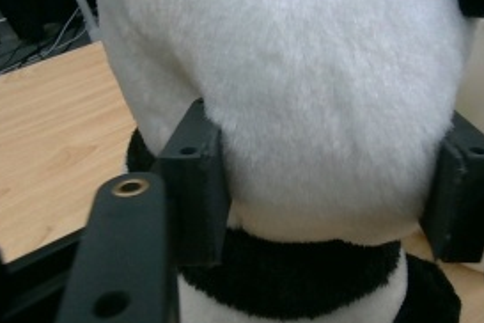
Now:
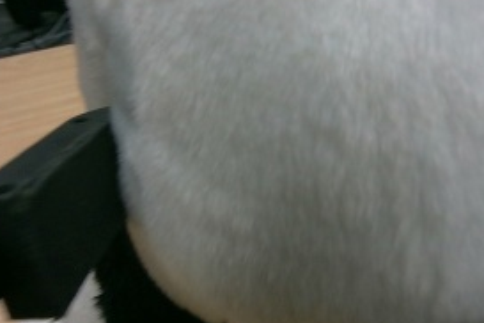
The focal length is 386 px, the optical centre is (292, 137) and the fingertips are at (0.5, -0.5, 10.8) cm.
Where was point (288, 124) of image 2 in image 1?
[248, 55]
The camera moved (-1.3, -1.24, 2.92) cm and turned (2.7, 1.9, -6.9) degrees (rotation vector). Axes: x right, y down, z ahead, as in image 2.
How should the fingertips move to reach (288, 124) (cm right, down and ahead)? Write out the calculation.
Match in image 1: (248, 55)
Lens distortion: small
Without the rotation = (248, 55) rotated by (-2.7, -1.9, 6.9) degrees = (245, 68)
Shift in y = 68 - 124 = -56 px
Pixels from centre = 68 - 137 = -69 px
Depth = (focal length * move down - pixels from centre * move ahead) / shift = (386 * (-1.24) - (-69) * 2.92) / (-56) = (-478.64 - (-201.48)) / (-56) = -277.16 / (-56) = 4.9 cm
Right of the camera = (x - centre x) * depth / focal length = (288 - 292) * 4.9 / 386 = -0.1 cm
Down from the camera = (y - centre y) * depth / focal length = (124 - 137) * 4.9 / 386 = -0.2 cm
Offset = (right, down, depth) - fingertips = (-0.1, -0.2, 4.9) - (0.5, -0.5, 10.8) = (-0.6, 0.3, -5.9) cm
Between the fingers? no
